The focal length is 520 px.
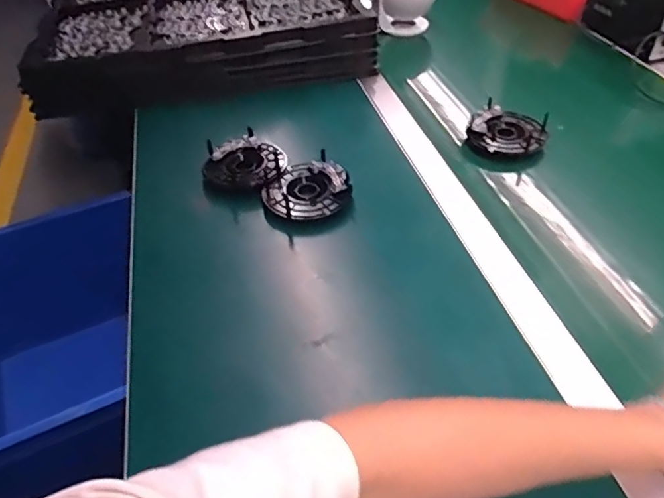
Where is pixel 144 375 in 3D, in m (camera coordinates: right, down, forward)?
(-0.212, 0.142, 0.578)

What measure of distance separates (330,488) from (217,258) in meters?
0.379

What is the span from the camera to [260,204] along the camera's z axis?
0.597 meters

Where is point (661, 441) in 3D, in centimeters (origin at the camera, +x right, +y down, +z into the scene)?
(19.1, 11.2, 30.5)

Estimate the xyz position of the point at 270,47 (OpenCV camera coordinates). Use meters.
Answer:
(-0.093, -0.302, 0.767)

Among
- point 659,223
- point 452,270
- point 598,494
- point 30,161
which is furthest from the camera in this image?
point 30,161

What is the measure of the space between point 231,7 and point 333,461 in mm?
832

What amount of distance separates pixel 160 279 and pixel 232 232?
0.097 m

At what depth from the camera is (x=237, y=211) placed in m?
0.597

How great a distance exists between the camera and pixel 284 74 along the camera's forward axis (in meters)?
0.806

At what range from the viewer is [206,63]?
753 mm

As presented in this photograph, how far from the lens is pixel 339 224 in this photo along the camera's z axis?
590 mm

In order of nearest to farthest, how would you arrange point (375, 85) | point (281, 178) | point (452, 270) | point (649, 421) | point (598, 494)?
point (649, 421) → point (598, 494) → point (452, 270) → point (281, 178) → point (375, 85)

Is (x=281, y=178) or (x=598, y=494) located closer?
(x=598, y=494)

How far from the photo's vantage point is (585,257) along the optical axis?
542mm

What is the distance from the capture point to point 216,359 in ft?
1.951

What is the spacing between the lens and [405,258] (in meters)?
0.569

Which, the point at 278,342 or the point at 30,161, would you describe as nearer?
the point at 278,342

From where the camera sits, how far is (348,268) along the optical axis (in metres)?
0.591

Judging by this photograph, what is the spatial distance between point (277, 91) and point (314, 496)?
0.688 m

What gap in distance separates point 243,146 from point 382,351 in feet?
1.026

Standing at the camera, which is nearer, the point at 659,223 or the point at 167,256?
the point at 167,256

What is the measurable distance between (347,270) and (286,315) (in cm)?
8.7
